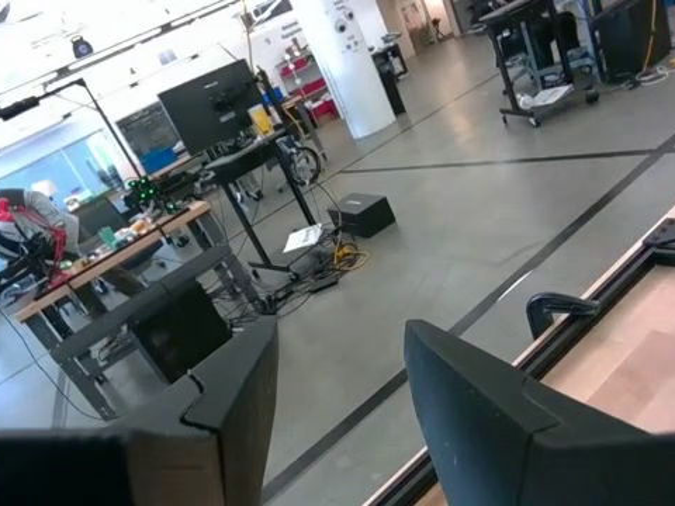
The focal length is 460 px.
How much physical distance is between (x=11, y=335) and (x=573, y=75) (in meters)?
6.147

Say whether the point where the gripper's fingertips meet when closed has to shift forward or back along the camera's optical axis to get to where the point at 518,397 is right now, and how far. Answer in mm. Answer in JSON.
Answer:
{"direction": "back", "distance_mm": 40}

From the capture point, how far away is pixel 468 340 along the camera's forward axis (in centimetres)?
195.1

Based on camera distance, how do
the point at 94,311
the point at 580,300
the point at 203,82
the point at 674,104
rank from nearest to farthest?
the point at 580,300
the point at 94,311
the point at 203,82
the point at 674,104

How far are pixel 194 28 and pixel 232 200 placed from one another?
290.3 centimetres

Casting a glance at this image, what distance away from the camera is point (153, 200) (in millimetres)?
2952

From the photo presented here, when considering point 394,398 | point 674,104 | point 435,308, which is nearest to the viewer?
point 394,398

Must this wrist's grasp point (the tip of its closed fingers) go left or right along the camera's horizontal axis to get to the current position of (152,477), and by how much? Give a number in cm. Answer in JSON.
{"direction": "left", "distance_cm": 1.7}

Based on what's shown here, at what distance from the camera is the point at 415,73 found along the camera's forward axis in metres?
6.528

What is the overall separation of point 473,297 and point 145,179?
7.225ft

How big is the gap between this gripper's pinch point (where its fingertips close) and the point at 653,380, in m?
0.473

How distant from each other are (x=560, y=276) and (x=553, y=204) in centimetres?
73.4

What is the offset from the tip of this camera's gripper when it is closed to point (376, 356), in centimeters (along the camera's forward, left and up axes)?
(200.6, -17.1, -45.6)

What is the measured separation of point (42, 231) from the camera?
252.2cm

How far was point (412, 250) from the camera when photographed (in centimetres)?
289.0

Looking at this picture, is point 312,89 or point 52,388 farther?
point 312,89

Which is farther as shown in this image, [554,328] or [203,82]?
[203,82]

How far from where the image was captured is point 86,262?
8.371ft

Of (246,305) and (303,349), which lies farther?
(246,305)

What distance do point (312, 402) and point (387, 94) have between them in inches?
190.22

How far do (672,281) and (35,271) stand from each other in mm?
2914

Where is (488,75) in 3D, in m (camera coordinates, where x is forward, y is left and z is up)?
(5.754, -1.839, 2.184)

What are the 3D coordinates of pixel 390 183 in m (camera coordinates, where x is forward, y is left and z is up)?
(4.217, -0.469, 0.634)

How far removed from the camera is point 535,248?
2.369 m

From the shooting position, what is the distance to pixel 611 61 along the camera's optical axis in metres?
3.812

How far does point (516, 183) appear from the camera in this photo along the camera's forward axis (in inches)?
122.86

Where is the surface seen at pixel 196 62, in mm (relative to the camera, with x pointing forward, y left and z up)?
(5025, 1600, 2150)
